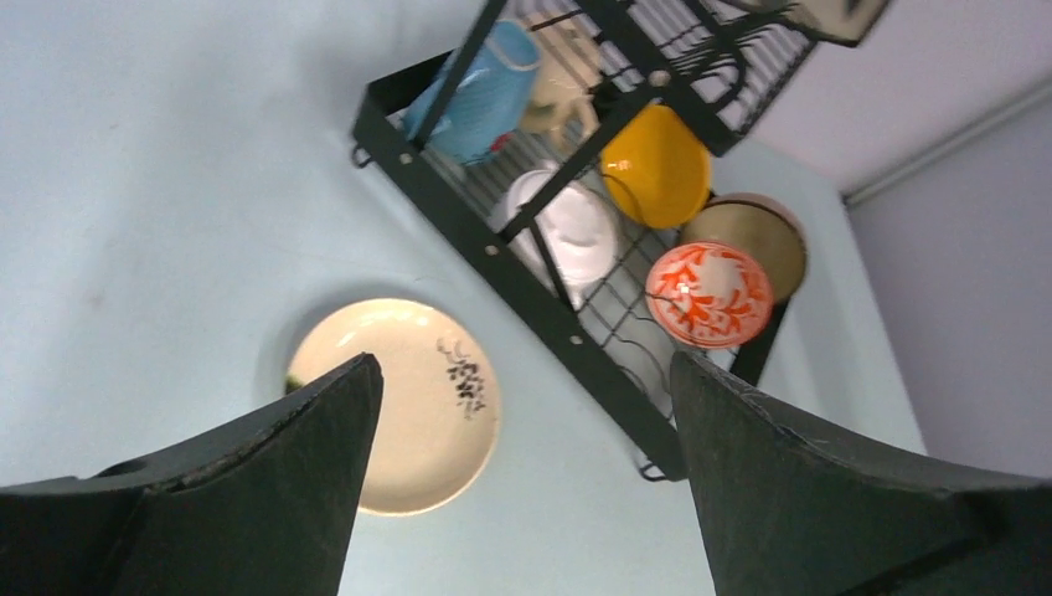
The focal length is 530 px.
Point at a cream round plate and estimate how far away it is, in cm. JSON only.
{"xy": [439, 409], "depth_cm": 39.5}
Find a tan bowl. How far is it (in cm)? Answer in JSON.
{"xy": [743, 220], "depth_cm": 51.4}
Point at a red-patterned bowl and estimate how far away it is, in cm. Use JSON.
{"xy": [710, 298], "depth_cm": 55.0}
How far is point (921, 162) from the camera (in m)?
0.875
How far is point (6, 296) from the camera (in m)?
0.294
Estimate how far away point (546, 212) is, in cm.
42.5
